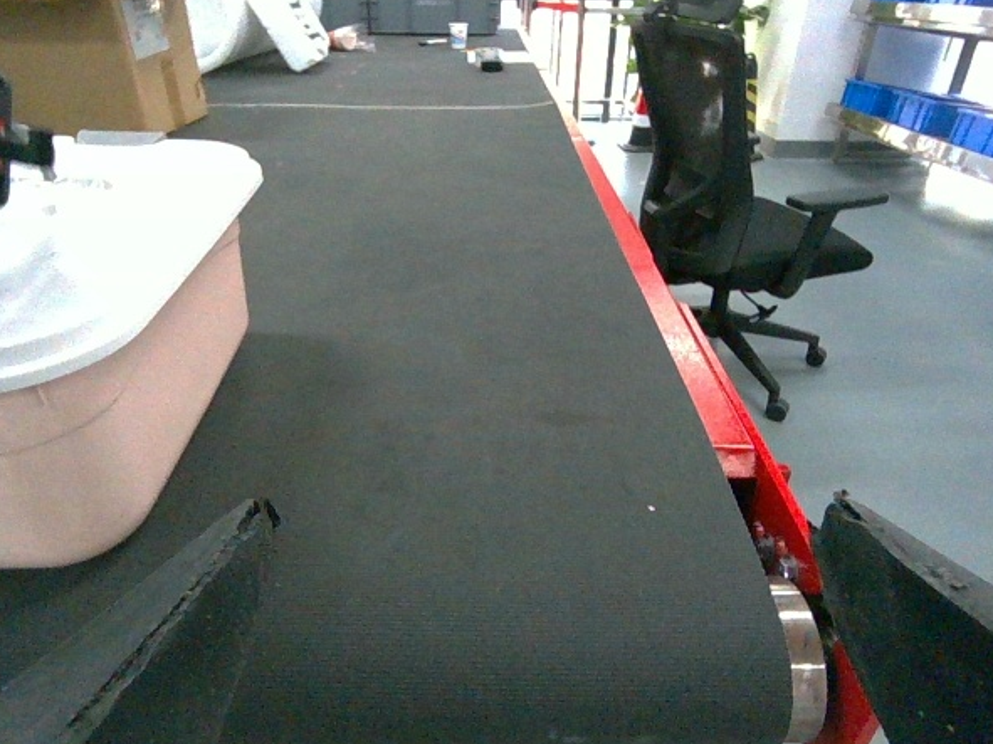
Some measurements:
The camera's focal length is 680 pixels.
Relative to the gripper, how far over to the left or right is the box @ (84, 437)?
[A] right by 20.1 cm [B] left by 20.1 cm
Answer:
[B] left by 20.1 cm
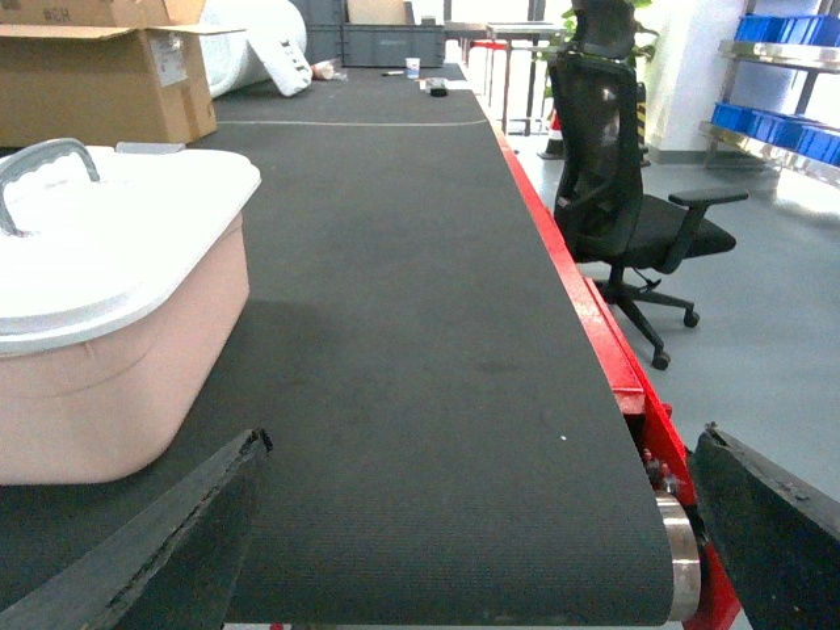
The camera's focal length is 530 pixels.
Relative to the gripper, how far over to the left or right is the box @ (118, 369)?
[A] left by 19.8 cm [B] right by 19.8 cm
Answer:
[A] left by 19.8 cm
